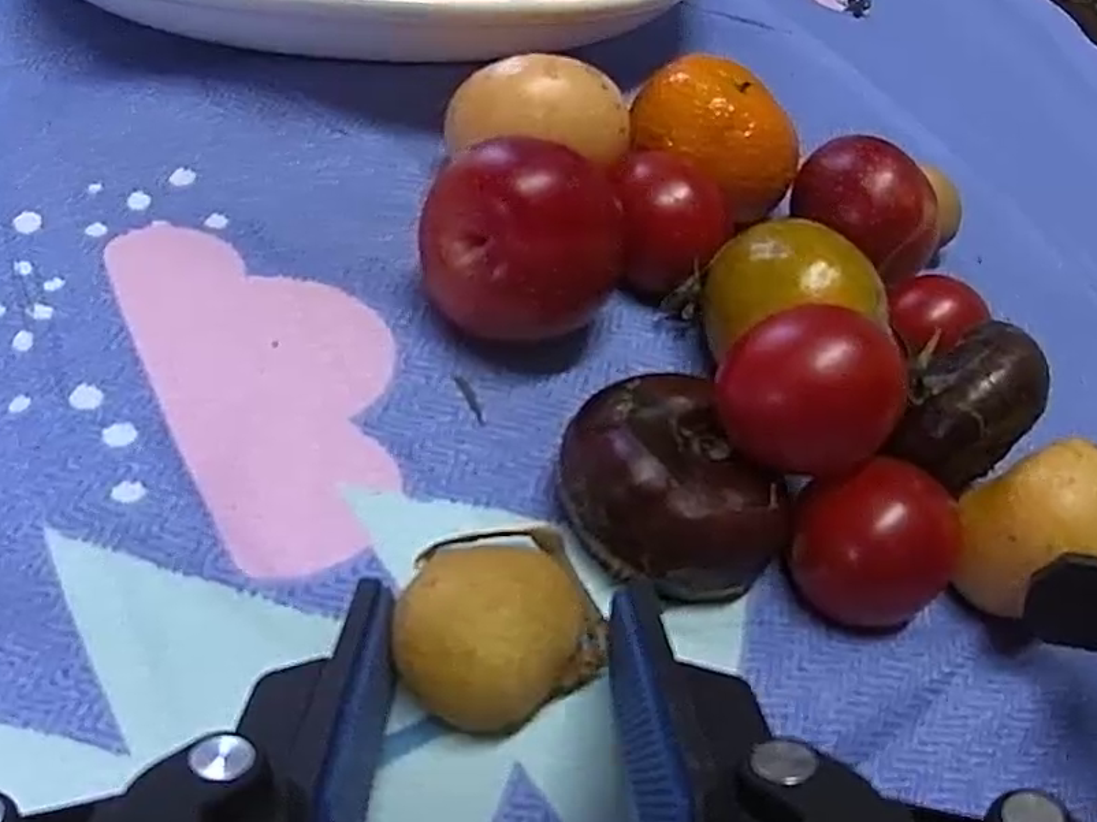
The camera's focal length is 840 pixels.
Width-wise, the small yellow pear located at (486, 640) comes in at 2.9 centimetres.
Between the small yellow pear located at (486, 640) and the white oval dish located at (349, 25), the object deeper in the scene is the white oval dish.
